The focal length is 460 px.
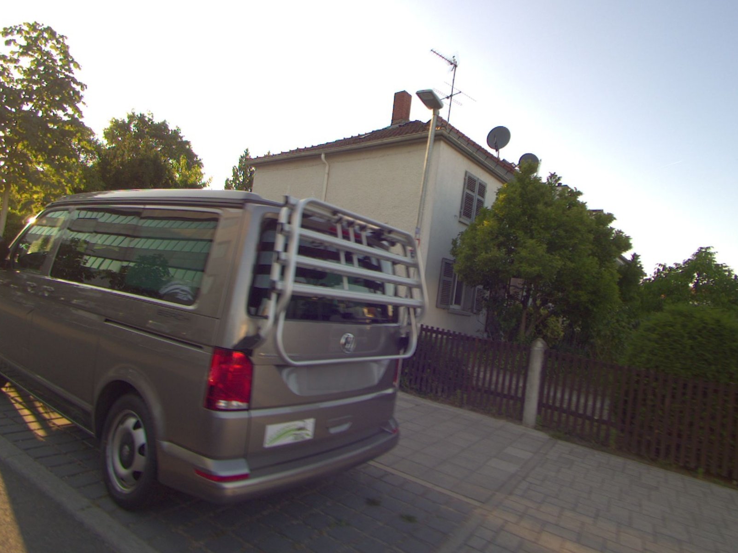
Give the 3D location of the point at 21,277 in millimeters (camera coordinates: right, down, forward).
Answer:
(-3047, 8, 4033)

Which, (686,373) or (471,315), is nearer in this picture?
(686,373)

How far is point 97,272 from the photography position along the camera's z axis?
3.31 metres

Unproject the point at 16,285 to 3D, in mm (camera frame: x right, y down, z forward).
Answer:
(-3142, 76, 4096)

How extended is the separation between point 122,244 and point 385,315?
1931 mm

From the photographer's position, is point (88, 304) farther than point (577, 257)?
No

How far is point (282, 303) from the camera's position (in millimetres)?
2388

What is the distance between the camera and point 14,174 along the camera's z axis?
6.56 meters

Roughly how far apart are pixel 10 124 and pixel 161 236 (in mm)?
4595

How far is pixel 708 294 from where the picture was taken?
20.6 metres

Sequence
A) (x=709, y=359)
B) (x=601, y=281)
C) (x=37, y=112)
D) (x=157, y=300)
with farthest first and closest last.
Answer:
(x=601, y=281) → (x=37, y=112) → (x=709, y=359) → (x=157, y=300)

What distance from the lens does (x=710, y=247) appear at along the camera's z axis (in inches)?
788

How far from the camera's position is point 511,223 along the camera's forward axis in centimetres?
1035

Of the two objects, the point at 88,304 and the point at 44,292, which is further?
the point at 44,292

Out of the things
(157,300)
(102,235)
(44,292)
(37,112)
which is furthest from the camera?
(37,112)

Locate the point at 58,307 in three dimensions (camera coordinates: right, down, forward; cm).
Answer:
(-235, 22, 347)

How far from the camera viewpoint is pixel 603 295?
9.52 meters

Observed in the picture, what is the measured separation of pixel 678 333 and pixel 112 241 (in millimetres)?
6075

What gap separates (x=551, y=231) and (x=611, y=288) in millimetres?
1681

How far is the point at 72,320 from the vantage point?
3247 millimetres

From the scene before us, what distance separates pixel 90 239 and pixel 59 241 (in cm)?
60

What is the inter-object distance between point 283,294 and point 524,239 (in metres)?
8.55

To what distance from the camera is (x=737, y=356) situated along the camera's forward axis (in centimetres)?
513
